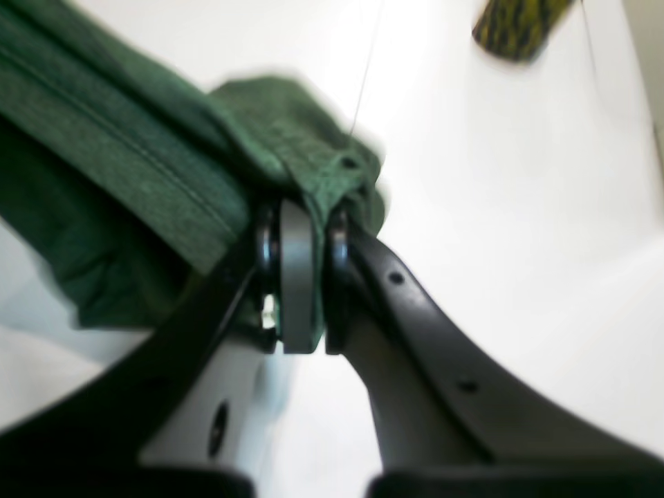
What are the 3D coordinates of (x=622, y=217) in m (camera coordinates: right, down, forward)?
(0.286, -0.031, 0.389)

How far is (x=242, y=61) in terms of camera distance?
0.38 metres

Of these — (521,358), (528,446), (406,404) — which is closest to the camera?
(528,446)

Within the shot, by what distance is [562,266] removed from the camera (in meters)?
0.36

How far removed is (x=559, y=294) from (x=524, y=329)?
52 mm

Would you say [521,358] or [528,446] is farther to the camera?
[521,358]

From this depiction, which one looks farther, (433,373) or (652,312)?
(652,312)

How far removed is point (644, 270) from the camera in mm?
370

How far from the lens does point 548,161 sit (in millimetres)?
402

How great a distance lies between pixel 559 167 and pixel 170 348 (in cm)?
43.9

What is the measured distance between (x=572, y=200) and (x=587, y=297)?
9.8cm

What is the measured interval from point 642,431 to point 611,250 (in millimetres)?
158

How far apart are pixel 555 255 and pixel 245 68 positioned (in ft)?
1.15

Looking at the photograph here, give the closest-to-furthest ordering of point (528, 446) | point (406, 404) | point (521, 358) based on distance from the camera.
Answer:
1. point (528, 446)
2. point (406, 404)
3. point (521, 358)

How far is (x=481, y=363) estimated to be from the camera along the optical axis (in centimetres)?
6.3

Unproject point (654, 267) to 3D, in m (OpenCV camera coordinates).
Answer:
(0.303, 0.017, 0.373)

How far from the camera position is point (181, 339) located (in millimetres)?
65

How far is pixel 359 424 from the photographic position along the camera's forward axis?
0.28 m

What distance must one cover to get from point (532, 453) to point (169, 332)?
5.8 centimetres

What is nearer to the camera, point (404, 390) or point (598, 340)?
point (404, 390)

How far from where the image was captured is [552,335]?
0.33 metres

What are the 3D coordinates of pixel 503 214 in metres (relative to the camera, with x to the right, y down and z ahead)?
(0.162, -0.033, 0.371)

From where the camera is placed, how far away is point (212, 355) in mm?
63
